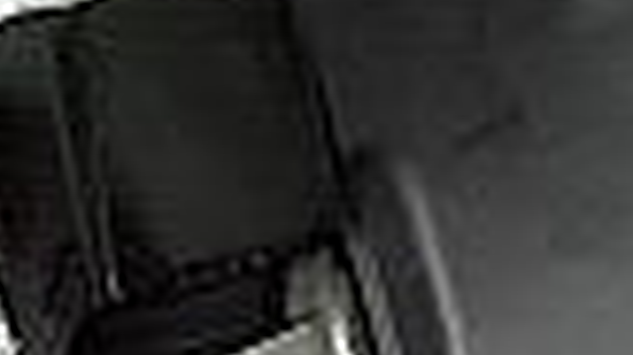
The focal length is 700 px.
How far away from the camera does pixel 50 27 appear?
531 millimetres

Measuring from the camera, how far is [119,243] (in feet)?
1.645

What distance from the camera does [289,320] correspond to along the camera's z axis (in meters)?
0.355

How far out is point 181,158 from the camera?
49.7 centimetres

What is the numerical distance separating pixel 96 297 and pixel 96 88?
16.0 centimetres

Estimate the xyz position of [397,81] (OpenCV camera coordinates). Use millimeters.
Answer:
(50, -60, 466)

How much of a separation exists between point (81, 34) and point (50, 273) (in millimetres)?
187

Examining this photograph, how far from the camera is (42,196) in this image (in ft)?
1.671

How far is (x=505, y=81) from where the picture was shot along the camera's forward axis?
45.9 centimetres

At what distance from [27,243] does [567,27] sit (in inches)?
15.35

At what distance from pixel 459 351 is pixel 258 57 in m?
0.234

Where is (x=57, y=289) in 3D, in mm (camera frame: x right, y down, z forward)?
(-187, 81, 483)

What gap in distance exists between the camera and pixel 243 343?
29.4 centimetres

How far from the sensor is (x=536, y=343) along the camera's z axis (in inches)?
16.96

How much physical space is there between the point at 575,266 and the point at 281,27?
0.241m

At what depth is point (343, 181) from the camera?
0.457 metres

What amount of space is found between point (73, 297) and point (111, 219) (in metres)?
0.064

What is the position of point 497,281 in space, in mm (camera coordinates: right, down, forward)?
(108, 64, 440)
